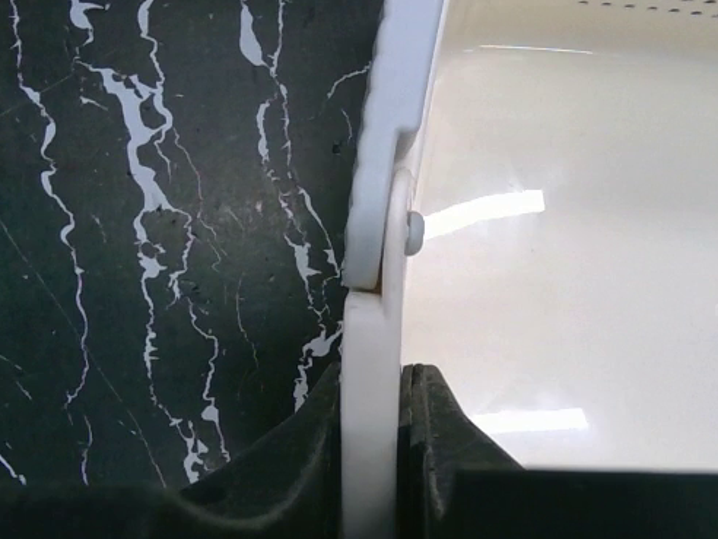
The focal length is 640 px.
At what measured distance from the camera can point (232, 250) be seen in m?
0.288

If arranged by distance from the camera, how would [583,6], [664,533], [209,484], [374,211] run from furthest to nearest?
[583,6] → [374,211] → [209,484] → [664,533]

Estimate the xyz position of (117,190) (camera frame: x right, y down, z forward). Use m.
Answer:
(-0.102, -0.033, 0.283)

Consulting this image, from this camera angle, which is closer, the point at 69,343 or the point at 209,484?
the point at 209,484

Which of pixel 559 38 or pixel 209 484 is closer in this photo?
pixel 209 484

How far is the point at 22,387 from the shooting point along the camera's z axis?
10.85 inches

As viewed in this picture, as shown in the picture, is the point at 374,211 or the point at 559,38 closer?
the point at 374,211

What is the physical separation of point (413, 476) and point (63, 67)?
0.260 meters

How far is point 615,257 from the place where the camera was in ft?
0.933

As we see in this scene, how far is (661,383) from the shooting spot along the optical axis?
0.284 meters

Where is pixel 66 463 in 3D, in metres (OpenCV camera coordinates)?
(-0.124, 0.083, 0.277)

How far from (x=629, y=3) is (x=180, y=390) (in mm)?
252

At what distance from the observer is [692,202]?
0.936 ft

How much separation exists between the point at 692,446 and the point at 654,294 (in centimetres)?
7.5

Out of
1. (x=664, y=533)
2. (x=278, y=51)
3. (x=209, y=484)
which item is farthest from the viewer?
(x=278, y=51)

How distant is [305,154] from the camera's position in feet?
0.962

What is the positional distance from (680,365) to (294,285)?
0.185 meters

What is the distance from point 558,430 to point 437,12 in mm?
223

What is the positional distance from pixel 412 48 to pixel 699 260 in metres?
0.238

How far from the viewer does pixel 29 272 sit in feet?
0.910

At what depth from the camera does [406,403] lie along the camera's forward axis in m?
0.111

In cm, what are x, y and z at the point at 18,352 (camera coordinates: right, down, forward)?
(-14.2, 3.5, 27.6)

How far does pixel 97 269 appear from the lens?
11.05 inches
